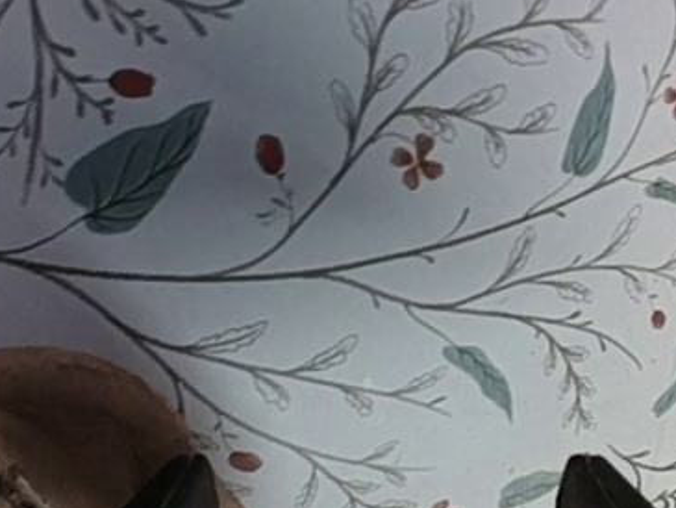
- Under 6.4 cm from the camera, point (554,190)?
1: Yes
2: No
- 2
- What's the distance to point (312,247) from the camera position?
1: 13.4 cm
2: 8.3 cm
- 1
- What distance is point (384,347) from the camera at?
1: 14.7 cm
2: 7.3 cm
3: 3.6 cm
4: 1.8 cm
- 1
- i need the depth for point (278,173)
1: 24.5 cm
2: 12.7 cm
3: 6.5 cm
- 2
